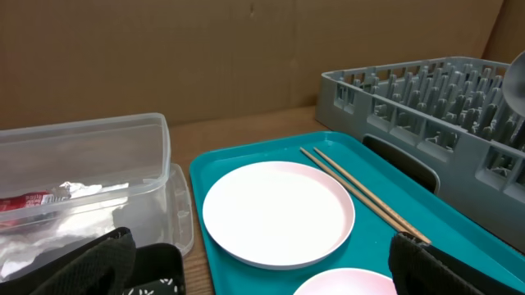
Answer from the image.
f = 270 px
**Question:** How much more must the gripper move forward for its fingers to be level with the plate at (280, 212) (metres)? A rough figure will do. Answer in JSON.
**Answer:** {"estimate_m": 0.20}

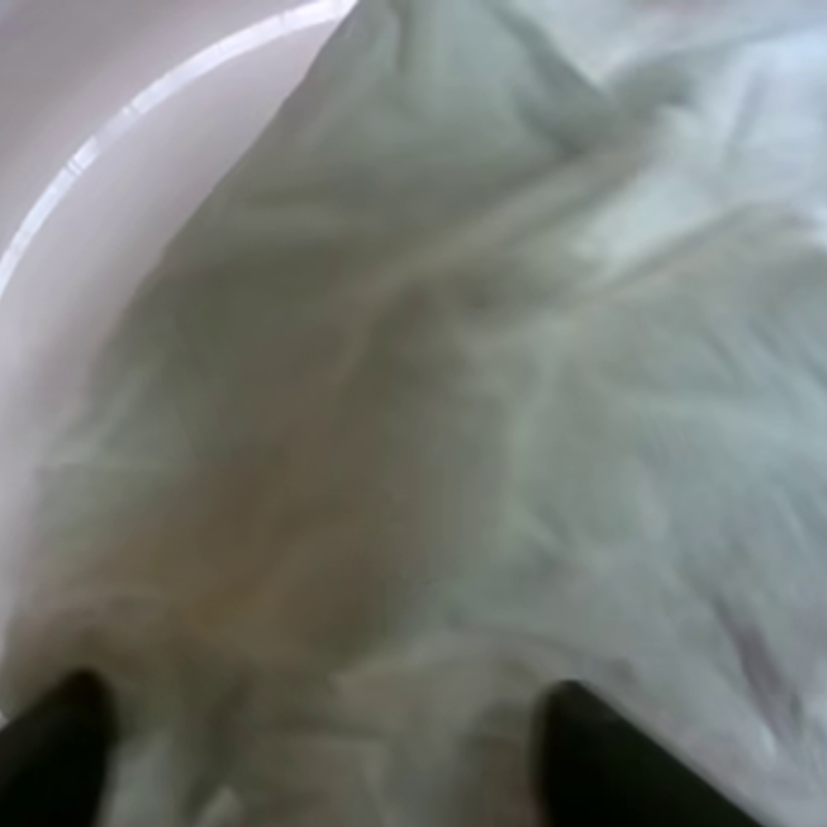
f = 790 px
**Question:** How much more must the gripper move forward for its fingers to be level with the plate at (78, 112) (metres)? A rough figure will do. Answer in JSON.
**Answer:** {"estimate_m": 0.04}

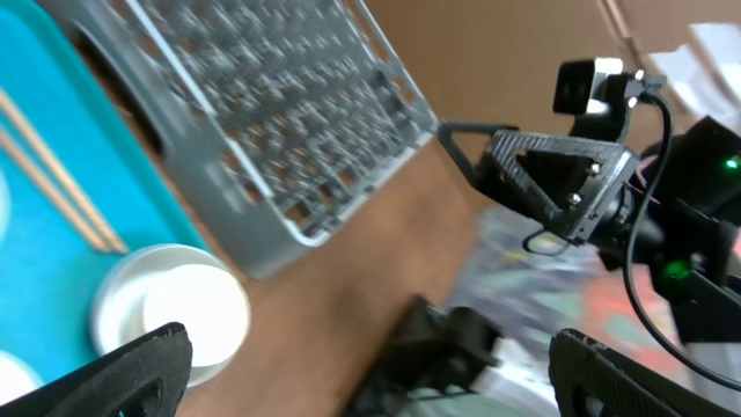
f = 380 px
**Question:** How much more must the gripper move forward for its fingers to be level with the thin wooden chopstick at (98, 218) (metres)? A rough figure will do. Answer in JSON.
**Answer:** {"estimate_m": 0.23}

